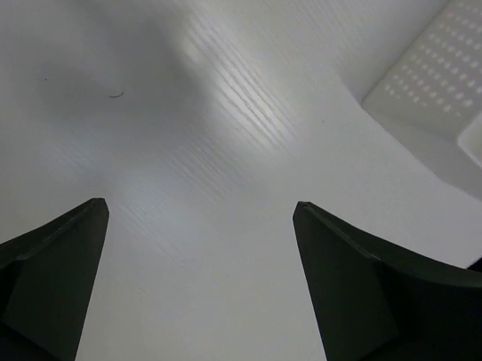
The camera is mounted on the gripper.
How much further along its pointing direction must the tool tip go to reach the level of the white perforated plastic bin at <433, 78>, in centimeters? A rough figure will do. Roughly 11 centimeters ahead of the tips.
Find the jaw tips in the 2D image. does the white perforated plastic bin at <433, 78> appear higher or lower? The white perforated plastic bin at <433, 78> is higher in the 2D image.
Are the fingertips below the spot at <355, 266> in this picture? No.
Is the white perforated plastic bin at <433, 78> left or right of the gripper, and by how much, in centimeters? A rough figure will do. 15 centimeters right to line up with the white perforated plastic bin at <433, 78>.
